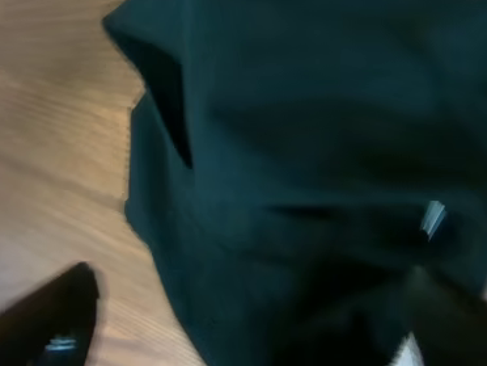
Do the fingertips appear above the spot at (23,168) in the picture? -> no
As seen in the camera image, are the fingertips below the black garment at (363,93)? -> yes
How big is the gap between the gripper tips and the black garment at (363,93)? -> 14.7 centimetres
